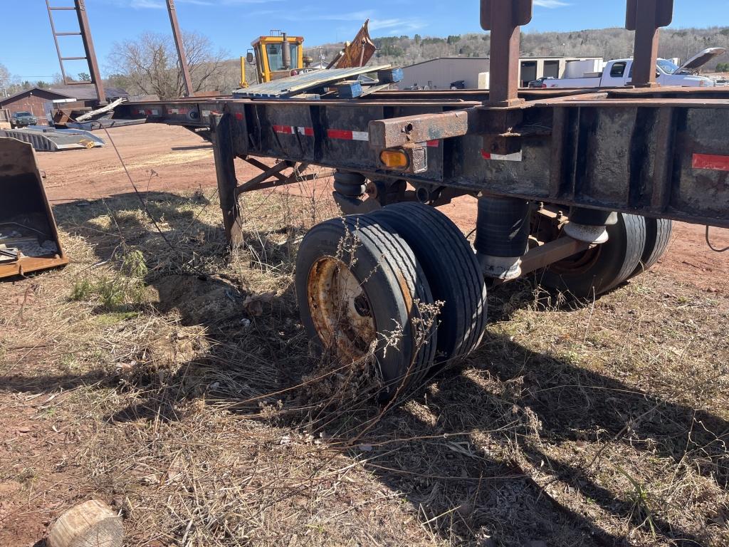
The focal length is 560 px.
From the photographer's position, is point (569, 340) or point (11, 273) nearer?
point (569, 340)

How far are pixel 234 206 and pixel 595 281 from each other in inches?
140

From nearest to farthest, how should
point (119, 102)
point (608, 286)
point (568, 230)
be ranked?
point (568, 230), point (608, 286), point (119, 102)

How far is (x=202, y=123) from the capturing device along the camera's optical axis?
615 cm

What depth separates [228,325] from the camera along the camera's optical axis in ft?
14.3

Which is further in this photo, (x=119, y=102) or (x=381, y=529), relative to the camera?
(x=119, y=102)

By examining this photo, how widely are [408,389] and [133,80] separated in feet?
169

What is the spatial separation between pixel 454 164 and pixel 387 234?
0.60 metres

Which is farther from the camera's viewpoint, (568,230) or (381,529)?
(568,230)

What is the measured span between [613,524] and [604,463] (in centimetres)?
38

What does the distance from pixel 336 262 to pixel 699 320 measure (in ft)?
9.45

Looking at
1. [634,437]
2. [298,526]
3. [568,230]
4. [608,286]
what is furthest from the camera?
[608,286]

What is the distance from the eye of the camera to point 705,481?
2.58m

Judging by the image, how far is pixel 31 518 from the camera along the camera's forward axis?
97.5 inches

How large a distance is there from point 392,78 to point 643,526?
4.38 meters

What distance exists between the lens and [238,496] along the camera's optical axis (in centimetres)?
256

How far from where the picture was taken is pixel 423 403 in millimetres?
3307

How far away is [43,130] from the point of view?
261 inches

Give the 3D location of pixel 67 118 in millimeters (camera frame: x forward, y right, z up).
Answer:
(7457, -3964, 2070)

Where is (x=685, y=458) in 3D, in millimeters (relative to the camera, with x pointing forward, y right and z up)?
(2711, 1562, -898)

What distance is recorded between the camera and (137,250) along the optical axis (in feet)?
18.7

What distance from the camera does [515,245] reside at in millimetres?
3326

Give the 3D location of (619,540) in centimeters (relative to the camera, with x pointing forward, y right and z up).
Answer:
(232, 106, -111)
